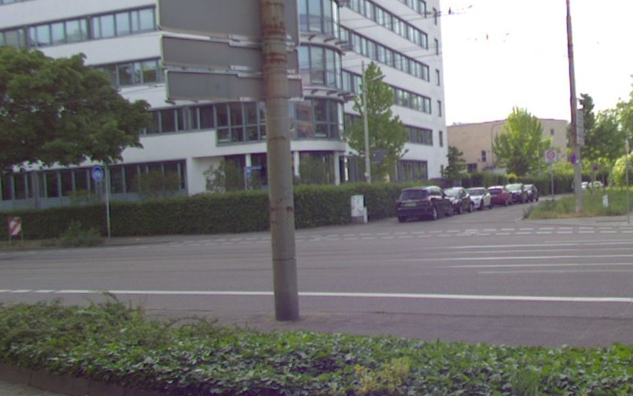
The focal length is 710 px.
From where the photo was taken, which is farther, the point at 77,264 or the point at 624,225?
the point at 624,225

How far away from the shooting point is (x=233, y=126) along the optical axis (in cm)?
4842

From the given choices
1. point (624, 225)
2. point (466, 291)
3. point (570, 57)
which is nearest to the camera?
point (466, 291)

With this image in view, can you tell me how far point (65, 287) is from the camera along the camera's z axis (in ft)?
55.3

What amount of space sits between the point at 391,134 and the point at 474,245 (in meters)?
21.4

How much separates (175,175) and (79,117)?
10525 mm

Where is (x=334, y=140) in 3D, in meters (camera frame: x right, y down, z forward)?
(1.21, -3.41, 43.67)

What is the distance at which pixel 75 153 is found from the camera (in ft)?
106

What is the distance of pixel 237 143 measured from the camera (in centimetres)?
4793

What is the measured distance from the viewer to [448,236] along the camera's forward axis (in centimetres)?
2495

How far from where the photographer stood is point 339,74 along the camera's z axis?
4518cm

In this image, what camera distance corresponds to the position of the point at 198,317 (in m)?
10.9

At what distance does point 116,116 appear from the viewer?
113 feet

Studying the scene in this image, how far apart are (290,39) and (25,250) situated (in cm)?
2695

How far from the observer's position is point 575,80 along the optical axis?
95.7 ft

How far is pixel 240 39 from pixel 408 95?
183 feet

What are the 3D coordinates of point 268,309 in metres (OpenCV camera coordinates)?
(-0.73, 1.72, 11.52)

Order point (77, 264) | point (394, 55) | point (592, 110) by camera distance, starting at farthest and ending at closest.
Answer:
point (394, 55), point (592, 110), point (77, 264)

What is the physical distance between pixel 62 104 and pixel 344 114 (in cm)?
2267

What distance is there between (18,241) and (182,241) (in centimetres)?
1179

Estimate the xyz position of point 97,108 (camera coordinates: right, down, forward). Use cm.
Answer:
(-970, -394, 3400)

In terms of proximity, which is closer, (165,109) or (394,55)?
(165,109)

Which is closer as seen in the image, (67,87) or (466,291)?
(466,291)
